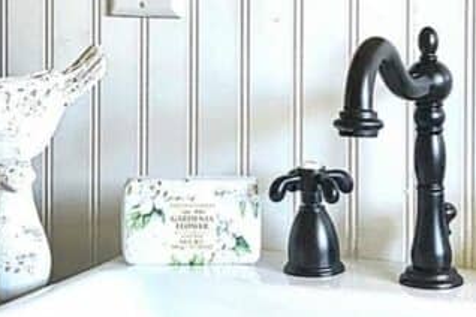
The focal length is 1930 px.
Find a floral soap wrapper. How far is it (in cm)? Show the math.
Position in the image: (192, 220)
Opposite edges: (121, 223), (261, 220)
Size in the image = √((261 - 121)² + (223 - 220)²) = 140 px
True size ≈ 11.8 cm
Distance from the camera = focal length × true size / size in the image = 1930 × 11.8 / 140 = 162.7 cm
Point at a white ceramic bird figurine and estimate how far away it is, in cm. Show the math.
Position in the image: (6, 163)
Opposite edges: (0, 301), (15, 79)
Size in the image = √((15 - 0)² + (301 - 79)²) = 223 px
True size ≈ 18.4 cm
Distance from the camera = focal length × true size / size in the image = 1930 × 18.4 / 223 = 159.2 cm
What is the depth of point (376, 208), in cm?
167.5
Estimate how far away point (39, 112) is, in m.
1.599
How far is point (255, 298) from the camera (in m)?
1.572
